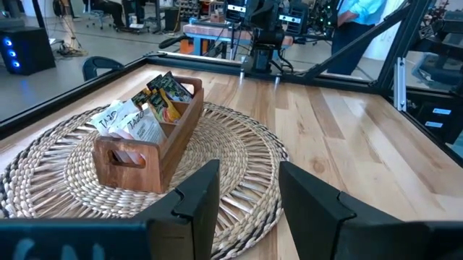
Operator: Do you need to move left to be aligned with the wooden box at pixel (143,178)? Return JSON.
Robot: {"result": true}
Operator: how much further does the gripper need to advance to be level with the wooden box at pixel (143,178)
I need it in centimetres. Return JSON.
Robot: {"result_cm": 14.1}
